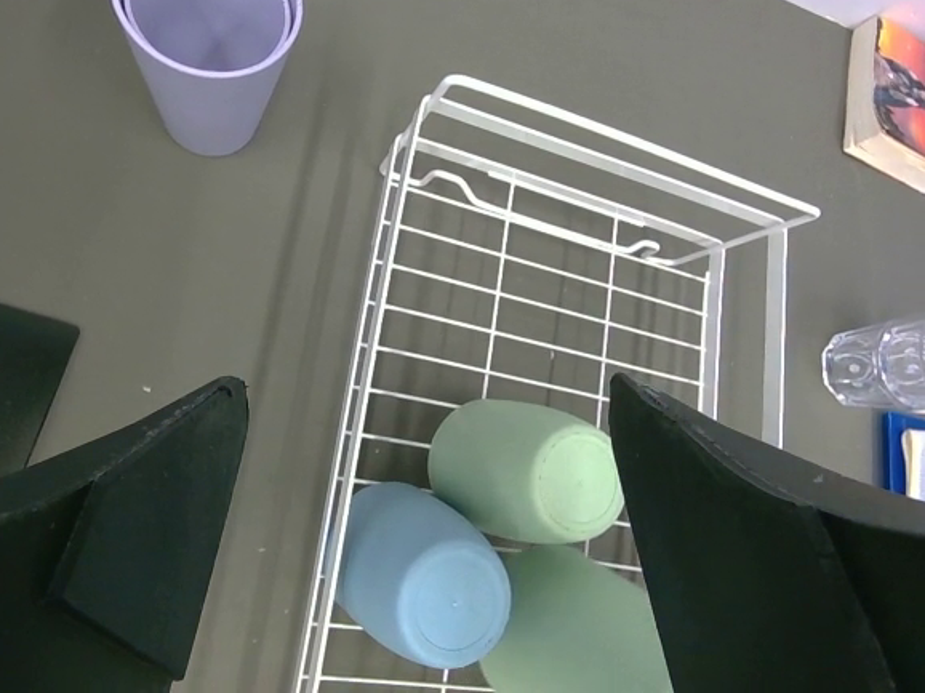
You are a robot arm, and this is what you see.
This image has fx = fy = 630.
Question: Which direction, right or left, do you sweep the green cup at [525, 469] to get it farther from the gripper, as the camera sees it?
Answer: right

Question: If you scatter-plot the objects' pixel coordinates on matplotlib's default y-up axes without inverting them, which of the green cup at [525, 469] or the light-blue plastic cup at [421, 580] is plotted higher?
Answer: the light-blue plastic cup

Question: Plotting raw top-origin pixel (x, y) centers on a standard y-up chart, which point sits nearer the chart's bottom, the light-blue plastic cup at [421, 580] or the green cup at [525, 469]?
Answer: the green cup

